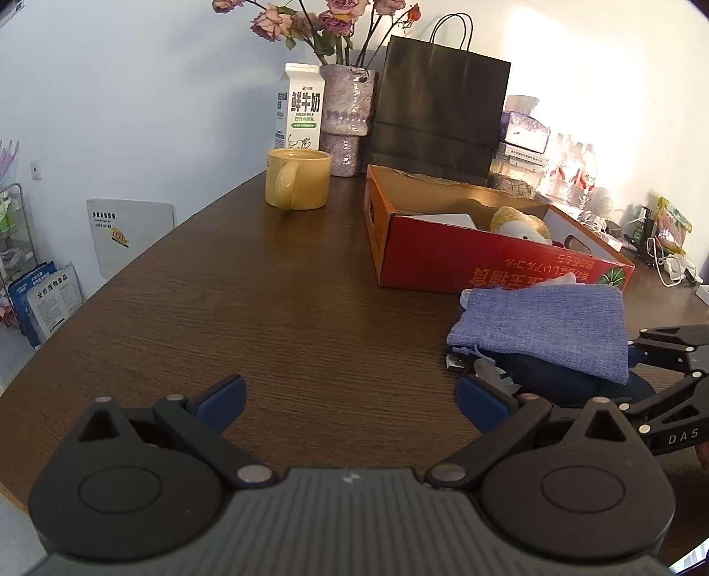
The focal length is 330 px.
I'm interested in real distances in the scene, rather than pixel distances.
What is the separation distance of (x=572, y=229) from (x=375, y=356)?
1.360 ft

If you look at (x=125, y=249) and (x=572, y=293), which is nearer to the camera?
(x=572, y=293)

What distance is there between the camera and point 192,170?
806mm

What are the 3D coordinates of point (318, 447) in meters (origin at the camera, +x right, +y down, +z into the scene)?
(-0.018, 0.082, 0.165)

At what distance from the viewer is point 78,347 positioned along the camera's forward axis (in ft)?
0.61

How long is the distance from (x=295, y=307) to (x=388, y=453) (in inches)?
5.67

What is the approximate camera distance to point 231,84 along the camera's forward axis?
2.215 feet

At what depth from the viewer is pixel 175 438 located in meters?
0.07

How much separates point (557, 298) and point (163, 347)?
0.31 m

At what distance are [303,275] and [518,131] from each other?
540mm

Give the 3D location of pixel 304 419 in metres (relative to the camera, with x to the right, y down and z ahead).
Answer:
(-0.027, 0.071, 0.179)

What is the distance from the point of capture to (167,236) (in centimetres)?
34.9

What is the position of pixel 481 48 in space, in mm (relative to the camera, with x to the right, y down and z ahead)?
(298, -568, 560)

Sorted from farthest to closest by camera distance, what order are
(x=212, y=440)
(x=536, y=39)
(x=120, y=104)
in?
1. (x=120, y=104)
2. (x=536, y=39)
3. (x=212, y=440)

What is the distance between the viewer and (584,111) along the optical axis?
58.5cm

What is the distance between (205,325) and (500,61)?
2.246ft

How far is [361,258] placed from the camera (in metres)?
0.36

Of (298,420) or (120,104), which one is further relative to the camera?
(120,104)

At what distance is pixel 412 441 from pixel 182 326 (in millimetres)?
183

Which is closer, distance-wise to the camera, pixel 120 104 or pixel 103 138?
pixel 120 104

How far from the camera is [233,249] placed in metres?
0.34

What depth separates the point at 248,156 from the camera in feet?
2.53

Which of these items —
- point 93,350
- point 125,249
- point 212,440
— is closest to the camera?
point 212,440
